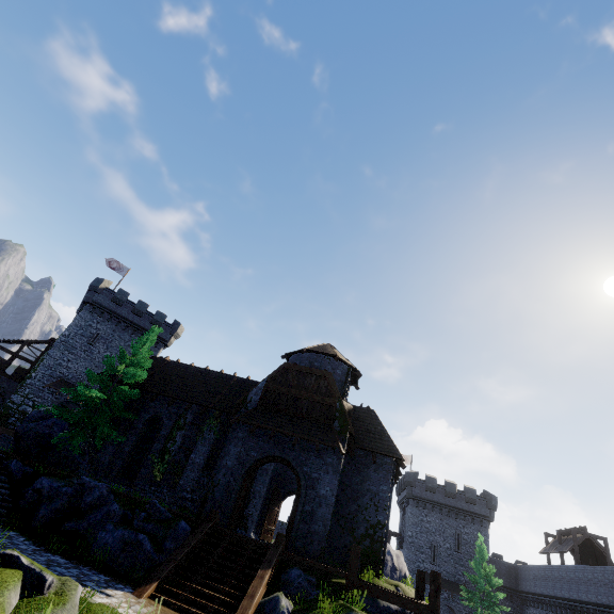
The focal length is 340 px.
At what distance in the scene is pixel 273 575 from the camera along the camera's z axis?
13411 millimetres

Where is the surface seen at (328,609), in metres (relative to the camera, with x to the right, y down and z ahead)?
(0.69, 9.48, 11.02)

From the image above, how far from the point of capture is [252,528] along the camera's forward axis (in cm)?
2387

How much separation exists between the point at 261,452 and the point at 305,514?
368 cm

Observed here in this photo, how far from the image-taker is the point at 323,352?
2521cm

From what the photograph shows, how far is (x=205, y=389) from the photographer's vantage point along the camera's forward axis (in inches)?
967

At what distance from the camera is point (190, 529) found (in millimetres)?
14027

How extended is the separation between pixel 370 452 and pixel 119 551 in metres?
13.6

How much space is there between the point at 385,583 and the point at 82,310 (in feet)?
128

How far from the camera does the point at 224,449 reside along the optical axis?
741 inches

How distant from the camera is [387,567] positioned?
23.7 meters

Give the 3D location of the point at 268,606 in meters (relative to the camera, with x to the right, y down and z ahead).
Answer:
(-1.23, 9.58, 11.26)

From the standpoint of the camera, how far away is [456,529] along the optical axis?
44989 mm

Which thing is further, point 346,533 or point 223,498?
point 346,533

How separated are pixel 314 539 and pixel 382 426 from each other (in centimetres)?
832

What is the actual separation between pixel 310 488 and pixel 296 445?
2205 mm

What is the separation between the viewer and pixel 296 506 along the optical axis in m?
17.1

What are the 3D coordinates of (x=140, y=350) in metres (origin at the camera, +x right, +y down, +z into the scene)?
(-11.35, 3.03, 23.46)

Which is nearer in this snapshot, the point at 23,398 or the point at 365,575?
the point at 365,575

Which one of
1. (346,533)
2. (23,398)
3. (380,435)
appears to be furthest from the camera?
(23,398)

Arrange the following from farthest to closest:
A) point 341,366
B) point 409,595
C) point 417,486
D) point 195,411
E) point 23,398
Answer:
1. point 417,486
2. point 23,398
3. point 341,366
4. point 195,411
5. point 409,595

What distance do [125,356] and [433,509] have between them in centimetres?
4426

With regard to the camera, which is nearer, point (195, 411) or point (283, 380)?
point (283, 380)
